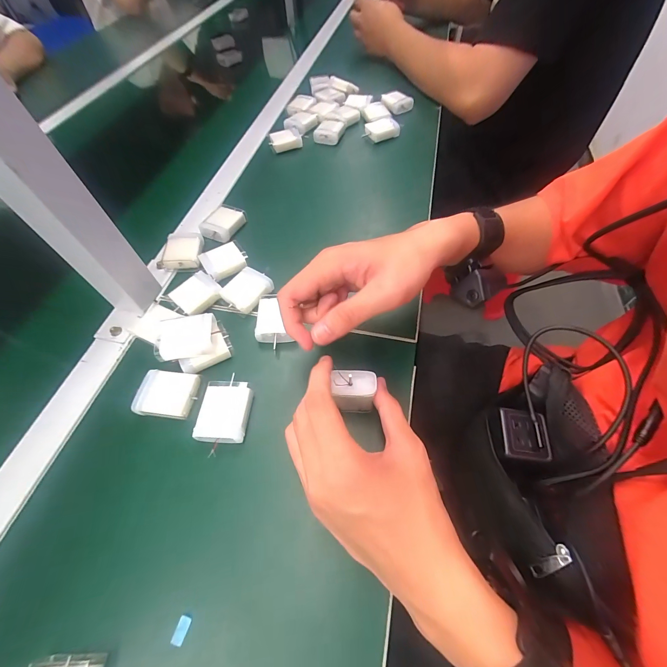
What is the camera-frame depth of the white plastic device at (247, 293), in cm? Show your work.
Edges: (230, 305), (263, 273)
Real span parallel to the image plane ~ 5.1 cm
Span in the image = sqrt((263 - 230)**2 + (305 - 273)**2) = 46 px
Focal length ~ 310 px
Distance = focal length * real span / span in the image = 310 * 5.1 / 46 = 34.4 cm
